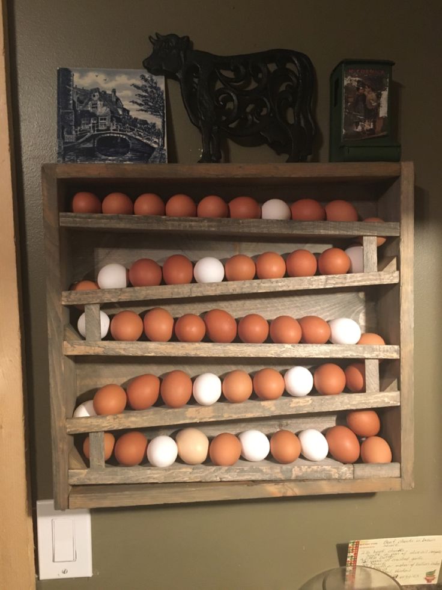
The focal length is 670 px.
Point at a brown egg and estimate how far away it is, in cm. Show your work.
Location: (176, 388)
Edge pixels: (172, 407), (179, 370)
Size in pixels = √((179 − 172)² + (407 − 370)²) = 38 px
Real size ≈ 5.2 cm
Depth = focal length × real size / size in pixels = 670 × 5.2 / 38 = 91.7 cm
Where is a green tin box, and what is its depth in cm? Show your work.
Location: (362, 112)
Edge pixels: (360, 59), (363, 160)
Size in pixels = √((363 − 360)² + (160 − 59)²) = 101 px
Real size ≈ 14.1 cm
Depth = focal length × real size / size in pixels = 670 × 14.1 / 101 = 93.5 cm
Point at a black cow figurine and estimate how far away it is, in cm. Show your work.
Location: (241, 94)
Edge pixels: (146, 57), (313, 123)
Size in pixels = √((313 − 146)² + (123 − 57)²) = 180 px
Real size ≈ 25.9 cm
Depth = focal length × real size / size in pixels = 670 × 25.9 / 180 = 96.4 cm
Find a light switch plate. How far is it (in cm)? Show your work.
Location: (63, 542)
Edge pixels: (53, 500), (70, 577)
Size in pixels = √((70 − 53)² + (577 − 500)²) = 79 px
Real size ≈ 11.8 cm
Depth = focal length × real size / size in pixels = 670 × 11.8 / 79 = 100.1 cm
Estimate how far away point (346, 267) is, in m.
0.939
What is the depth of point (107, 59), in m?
0.972
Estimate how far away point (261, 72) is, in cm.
96.9
